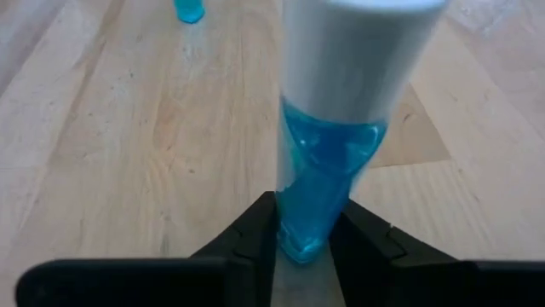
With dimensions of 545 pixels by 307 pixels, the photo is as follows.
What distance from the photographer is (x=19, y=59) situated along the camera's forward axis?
0.177m

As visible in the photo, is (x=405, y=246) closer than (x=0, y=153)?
Yes

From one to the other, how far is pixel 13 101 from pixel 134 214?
0.112m

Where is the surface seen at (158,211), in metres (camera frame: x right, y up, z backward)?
(-0.047, -0.023, -0.113)

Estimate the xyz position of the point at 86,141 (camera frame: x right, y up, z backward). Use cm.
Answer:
(-9.2, 0.7, -13.5)

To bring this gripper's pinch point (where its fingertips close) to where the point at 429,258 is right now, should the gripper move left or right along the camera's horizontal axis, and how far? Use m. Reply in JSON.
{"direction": "right", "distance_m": 0.022}

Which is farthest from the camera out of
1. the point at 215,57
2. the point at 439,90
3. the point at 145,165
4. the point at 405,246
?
the point at 215,57

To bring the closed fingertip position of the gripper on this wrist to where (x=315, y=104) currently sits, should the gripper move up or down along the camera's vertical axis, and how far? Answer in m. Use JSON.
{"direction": "up", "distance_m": 0.029}

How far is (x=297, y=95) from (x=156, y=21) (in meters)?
0.184

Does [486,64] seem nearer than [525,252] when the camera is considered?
No

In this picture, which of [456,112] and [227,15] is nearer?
[456,112]

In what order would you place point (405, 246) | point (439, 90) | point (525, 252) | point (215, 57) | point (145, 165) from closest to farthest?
point (405, 246)
point (525, 252)
point (145, 165)
point (439, 90)
point (215, 57)

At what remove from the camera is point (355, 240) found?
0.243 feet

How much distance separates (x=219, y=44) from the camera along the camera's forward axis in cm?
17.9

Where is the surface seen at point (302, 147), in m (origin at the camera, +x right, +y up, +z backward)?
(0.007, 0.002, -0.067)

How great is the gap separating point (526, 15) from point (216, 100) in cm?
21.7

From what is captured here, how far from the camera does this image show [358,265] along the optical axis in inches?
2.89

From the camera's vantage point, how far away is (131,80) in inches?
6.35

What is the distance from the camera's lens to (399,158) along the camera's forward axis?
0.125 m

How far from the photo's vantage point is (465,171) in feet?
0.392

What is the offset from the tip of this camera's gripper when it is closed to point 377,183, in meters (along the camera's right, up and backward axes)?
(0.034, 0.006, -0.008)

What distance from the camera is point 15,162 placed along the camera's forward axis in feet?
0.425

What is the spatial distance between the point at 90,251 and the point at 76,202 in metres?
0.025

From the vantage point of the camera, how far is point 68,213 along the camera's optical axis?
11.4 centimetres

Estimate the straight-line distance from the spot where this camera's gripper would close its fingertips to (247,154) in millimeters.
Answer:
35

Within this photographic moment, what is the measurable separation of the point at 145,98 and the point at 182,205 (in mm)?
73

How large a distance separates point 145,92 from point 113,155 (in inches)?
1.71
